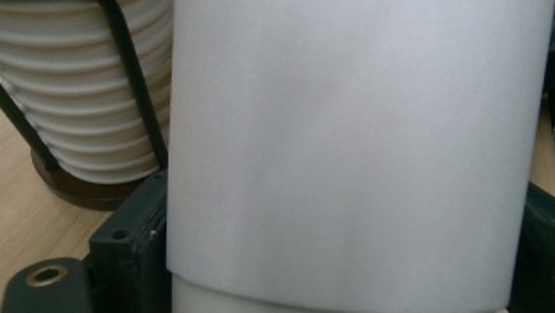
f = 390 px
| the spot at pixel (145,176) observed depth | 21.9 centimeters |
| the cup wall seen at (357,131) observed depth | 5.2 centimeters |
| the spot at pixel (97,297) observed depth | 6.9 centimeters |
| the spot at pixel (119,115) observed depth | 18.3 centimeters |
| the spot at pixel (36,67) observed depth | 15.8 centimeters |
| the spot at pixel (83,127) observed depth | 18.4 centimeters |
| Distance (the cup wall seen at (357,131), the spot at pixel (145,176)) | 18.7 centimeters |
| line length the spot at pixel (503,278) to the spot at pixel (47,36) | 16.4 centimeters |
